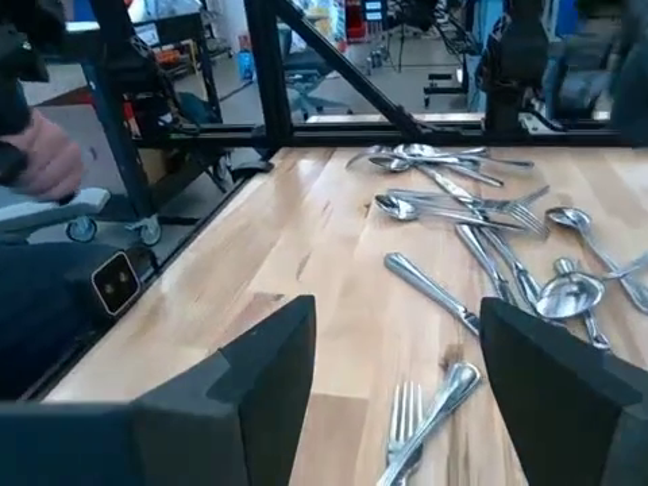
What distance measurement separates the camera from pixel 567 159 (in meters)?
0.573

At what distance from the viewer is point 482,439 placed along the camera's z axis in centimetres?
25.1

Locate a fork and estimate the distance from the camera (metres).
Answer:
[397,440], 0.257 metres

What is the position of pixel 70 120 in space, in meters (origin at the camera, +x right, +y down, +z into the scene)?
(-0.901, -0.438, 1.634)

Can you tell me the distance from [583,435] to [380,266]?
1.145 feet

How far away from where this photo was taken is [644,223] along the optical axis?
1.385 ft

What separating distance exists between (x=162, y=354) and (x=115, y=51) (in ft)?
1.780

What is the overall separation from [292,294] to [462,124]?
1.493ft

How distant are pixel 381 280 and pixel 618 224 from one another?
0.847 ft

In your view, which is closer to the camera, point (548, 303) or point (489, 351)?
point (489, 351)

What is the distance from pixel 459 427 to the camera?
26.0 centimetres

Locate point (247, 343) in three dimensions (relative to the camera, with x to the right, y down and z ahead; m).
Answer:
(-0.013, 0.018, 0.078)

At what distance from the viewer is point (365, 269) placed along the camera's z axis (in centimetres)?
41.3

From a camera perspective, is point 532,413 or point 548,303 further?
point 548,303

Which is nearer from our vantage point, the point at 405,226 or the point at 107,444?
the point at 107,444

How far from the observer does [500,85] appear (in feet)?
1.991

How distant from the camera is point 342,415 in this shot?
279 mm

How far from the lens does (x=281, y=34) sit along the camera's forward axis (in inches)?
26.73
